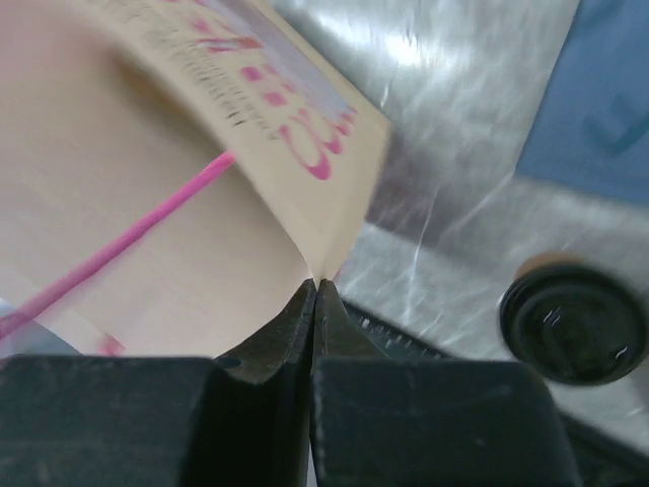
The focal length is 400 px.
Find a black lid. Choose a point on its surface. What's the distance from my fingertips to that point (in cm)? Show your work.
Where the fingertips would meet: at (318, 291), depth: about 14.9 cm
Black lid: at (573, 324), depth: about 25.8 cm
Forward = object depth - fingertip depth = 25.8 - 14.9 = 10.9 cm
Right of the fingertips: about 16.3 cm
Down from the fingertips: about 3.6 cm
Straight-line distance = sqrt(forward^2 + right^2 + down^2) = sqrt(10.9^2 + 16.3^2 + 3.6^2) = 19.9 cm
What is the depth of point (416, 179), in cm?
37.4
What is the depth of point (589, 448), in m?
0.367
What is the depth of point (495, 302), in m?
0.373
